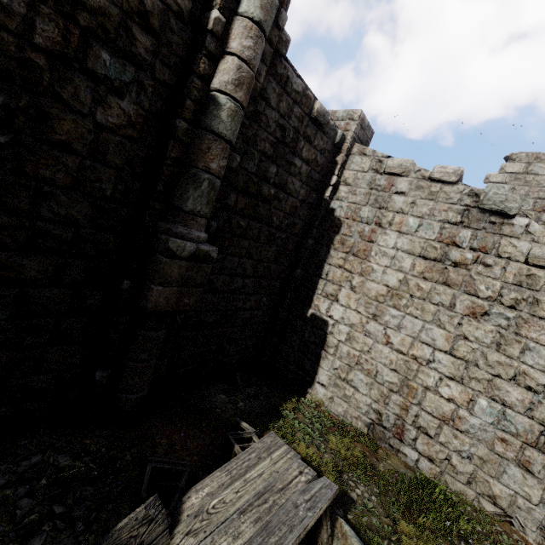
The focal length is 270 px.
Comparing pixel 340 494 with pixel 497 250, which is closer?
pixel 340 494

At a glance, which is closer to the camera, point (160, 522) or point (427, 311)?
point (160, 522)

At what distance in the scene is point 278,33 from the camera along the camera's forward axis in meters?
5.01

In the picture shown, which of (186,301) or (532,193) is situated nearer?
(186,301)

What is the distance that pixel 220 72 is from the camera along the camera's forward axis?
4.32 m

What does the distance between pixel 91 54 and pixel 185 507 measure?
5.83 meters

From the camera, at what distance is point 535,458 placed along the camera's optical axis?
5.22 meters

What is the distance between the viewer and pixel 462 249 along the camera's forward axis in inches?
247

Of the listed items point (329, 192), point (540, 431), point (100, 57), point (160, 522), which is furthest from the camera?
point (329, 192)

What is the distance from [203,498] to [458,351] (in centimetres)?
576

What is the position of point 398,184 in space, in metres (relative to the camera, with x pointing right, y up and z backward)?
(3.37, 2.36, -7.30)

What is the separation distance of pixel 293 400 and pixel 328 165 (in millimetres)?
6780

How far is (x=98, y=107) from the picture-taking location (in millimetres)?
3635

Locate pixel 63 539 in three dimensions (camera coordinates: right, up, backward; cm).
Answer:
(-232, -296, -303)

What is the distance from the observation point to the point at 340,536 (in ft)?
12.0

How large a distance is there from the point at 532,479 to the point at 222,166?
8211mm

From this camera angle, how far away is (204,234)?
484 cm

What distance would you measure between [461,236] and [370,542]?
241 inches

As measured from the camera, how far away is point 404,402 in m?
6.55

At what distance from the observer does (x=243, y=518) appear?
323 centimetres

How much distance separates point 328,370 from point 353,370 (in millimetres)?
748

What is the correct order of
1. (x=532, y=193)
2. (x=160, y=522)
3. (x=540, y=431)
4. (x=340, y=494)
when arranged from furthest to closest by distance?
(x=532, y=193) > (x=540, y=431) > (x=340, y=494) > (x=160, y=522)

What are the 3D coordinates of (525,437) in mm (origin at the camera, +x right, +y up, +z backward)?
(4950, -3219, -5324)
